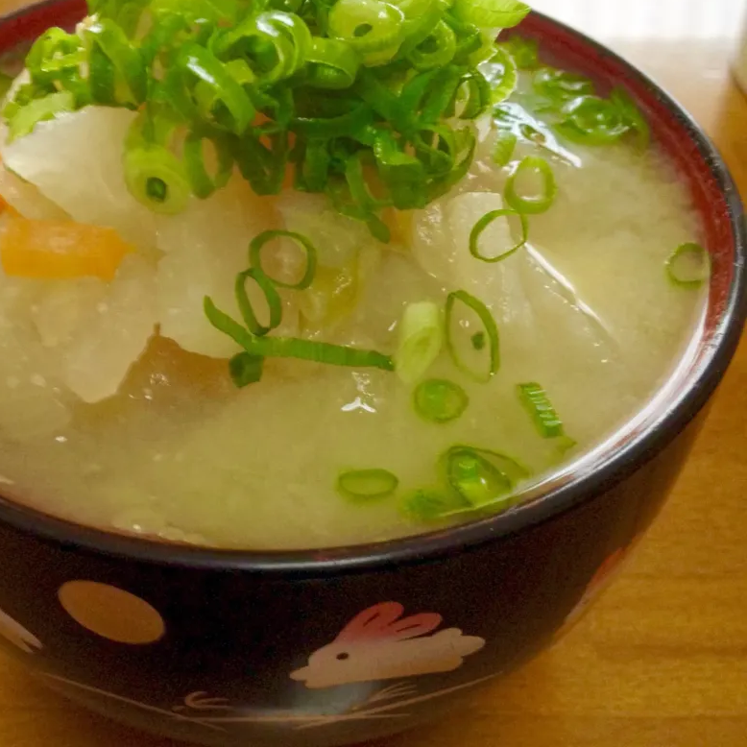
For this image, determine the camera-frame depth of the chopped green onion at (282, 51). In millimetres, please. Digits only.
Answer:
182
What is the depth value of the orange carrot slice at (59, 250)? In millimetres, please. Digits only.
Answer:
189
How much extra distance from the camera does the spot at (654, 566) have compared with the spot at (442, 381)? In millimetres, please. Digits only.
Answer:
54
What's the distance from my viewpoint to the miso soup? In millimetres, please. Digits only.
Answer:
191
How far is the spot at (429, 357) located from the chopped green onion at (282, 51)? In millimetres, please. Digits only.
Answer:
40
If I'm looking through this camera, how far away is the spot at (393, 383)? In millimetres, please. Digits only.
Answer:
188
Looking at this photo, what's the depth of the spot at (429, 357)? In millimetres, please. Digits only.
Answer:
188
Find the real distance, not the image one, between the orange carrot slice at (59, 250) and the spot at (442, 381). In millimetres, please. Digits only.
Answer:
48
